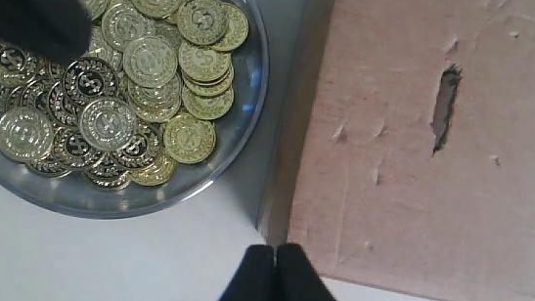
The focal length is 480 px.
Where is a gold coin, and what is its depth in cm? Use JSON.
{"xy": [236, 34], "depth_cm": 32.6}
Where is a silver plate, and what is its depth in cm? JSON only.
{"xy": [68, 195], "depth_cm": 31.0}
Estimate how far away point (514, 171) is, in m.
0.243
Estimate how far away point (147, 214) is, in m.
0.319
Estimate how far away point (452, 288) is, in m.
0.234
